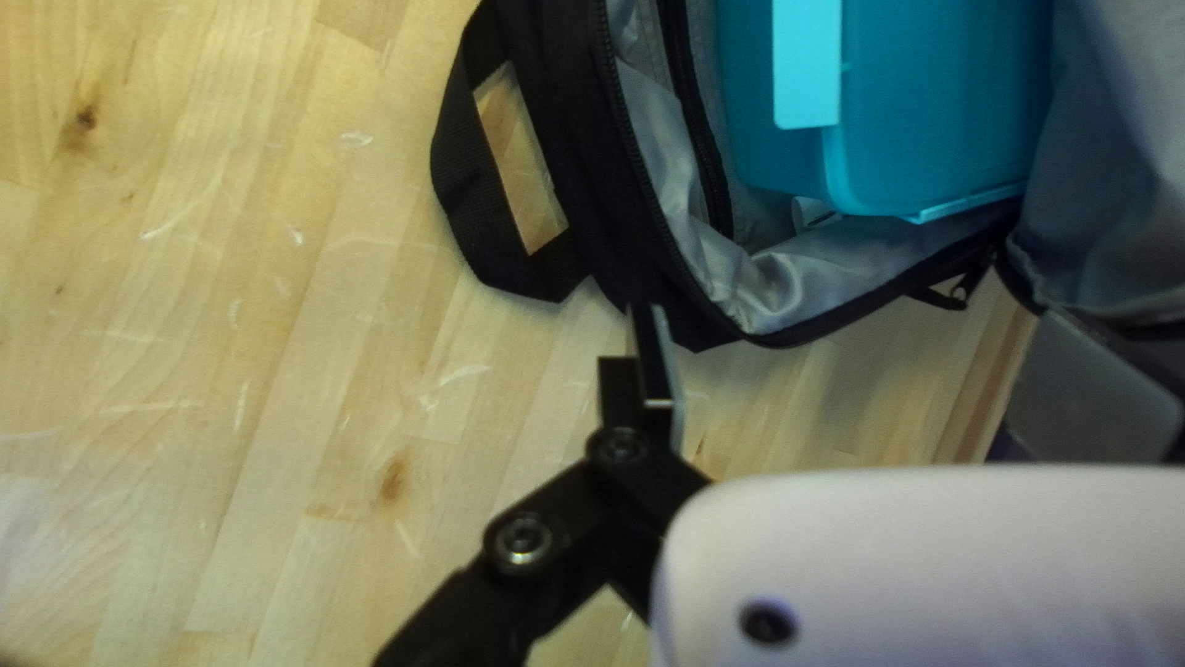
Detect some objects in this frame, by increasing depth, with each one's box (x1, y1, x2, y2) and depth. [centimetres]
- teal plastic container: [717, 0, 1052, 222], 24.5 cm
- black lunch bag: [430, 0, 1185, 351], 28.8 cm

